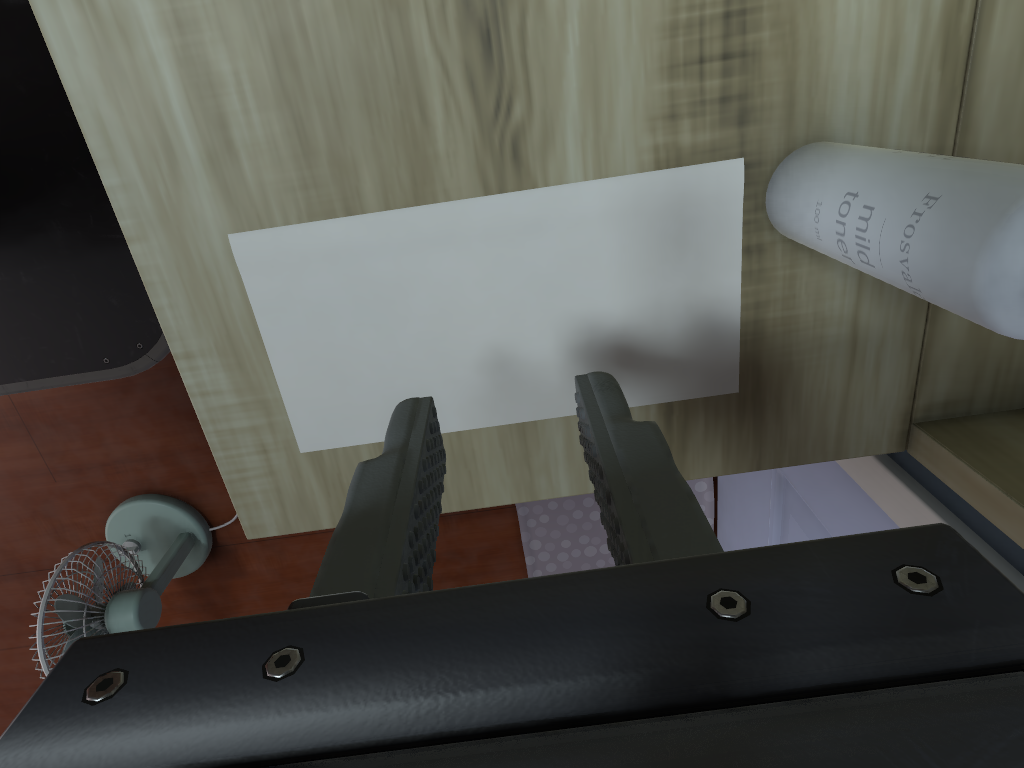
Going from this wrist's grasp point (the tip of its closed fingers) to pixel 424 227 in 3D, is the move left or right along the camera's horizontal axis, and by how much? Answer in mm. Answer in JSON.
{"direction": "left", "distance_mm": 31}

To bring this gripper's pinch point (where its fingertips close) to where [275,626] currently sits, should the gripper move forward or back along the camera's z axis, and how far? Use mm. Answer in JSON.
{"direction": "back", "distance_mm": 89}

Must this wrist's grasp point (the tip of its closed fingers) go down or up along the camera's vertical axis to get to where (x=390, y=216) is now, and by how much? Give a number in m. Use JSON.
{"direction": "up", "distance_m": 0.070}

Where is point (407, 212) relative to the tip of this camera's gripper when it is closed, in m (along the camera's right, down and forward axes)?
(-0.037, -0.072, 0.059)

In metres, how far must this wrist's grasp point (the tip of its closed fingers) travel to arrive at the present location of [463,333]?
0.087

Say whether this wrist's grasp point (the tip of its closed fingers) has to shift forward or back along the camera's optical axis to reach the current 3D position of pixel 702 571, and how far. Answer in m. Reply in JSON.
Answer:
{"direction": "back", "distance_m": 0.091}

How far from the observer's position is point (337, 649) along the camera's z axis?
70mm

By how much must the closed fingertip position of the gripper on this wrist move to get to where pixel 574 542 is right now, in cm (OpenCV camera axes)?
(12.7, 31.1, 106.5)

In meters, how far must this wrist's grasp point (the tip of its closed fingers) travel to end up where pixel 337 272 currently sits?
0.107

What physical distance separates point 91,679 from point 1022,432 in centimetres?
31.7

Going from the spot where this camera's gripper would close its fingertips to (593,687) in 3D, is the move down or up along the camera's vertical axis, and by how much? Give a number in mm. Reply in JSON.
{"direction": "down", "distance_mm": 21}

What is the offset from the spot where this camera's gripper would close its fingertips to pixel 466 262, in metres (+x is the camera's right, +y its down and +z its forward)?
(-0.016, -0.055, 0.068)

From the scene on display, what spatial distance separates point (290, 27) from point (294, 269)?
8.0 centimetres

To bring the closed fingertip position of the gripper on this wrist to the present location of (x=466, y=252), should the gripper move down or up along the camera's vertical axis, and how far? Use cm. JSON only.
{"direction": "up", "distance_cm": 5.9}

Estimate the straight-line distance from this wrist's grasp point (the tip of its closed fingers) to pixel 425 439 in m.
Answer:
0.030

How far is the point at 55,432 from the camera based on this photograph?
1.091 meters

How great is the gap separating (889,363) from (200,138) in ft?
0.923

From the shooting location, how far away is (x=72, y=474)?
44.43 inches

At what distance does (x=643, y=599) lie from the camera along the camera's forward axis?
70 millimetres

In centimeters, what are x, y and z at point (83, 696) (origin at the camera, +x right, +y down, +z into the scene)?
(-4.8, 3.5, 6.9)
